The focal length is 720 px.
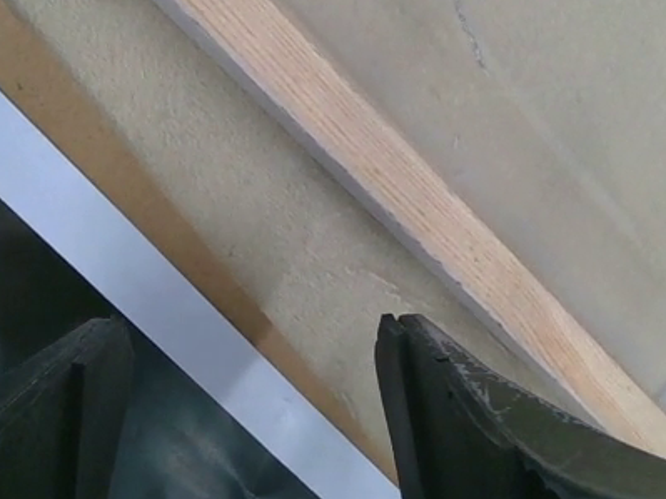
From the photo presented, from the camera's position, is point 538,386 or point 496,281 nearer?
point 496,281

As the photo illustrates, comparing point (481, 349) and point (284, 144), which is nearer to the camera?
point (284, 144)

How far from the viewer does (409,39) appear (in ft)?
0.59

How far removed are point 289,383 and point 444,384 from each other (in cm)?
8.4

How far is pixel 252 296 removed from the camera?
180 millimetres

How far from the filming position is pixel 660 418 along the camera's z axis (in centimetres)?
21.5

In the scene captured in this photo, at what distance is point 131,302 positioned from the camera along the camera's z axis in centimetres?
16.7

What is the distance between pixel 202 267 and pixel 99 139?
3.9 centimetres

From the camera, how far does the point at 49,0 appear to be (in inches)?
5.88

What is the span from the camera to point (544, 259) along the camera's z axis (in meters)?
0.21

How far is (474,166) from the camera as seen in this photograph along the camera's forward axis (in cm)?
19.4

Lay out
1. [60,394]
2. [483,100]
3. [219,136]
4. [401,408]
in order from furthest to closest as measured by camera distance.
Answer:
[483,100] → [219,136] → [401,408] → [60,394]

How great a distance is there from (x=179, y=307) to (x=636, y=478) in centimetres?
12.0

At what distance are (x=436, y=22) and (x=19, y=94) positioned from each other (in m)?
0.10

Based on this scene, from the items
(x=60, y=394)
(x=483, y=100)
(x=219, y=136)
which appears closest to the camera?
(x=60, y=394)

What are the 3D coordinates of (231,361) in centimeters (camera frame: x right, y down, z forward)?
(-2.6, 2.8, 17.9)

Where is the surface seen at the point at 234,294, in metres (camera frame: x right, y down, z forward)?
(-0.025, 0.011, 0.178)

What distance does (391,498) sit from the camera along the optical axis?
0.20 meters

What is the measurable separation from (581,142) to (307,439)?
11.1cm

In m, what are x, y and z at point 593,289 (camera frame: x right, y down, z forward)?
(0.077, 0.012, 0.217)

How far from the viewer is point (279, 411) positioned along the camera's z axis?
0.19m

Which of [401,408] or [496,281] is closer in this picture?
[401,408]

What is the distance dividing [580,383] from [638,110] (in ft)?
0.26
